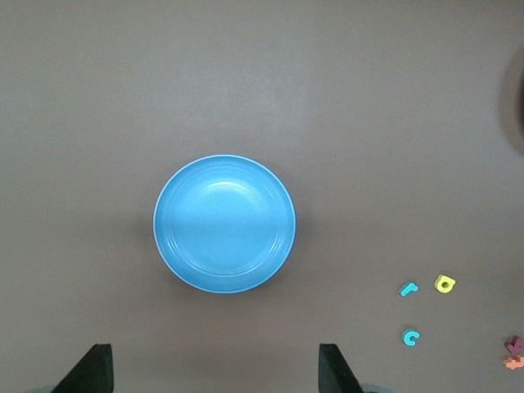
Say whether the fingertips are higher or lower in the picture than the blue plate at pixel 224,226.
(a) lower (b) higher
a
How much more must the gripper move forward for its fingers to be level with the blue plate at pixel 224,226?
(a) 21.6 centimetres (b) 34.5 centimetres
b
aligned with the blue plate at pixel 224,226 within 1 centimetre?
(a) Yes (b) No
b
